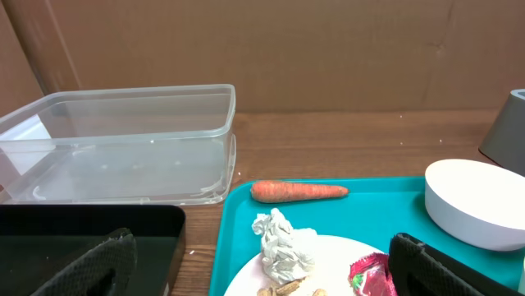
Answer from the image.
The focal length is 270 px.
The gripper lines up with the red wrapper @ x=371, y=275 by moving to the right.
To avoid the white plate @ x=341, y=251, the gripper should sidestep left.
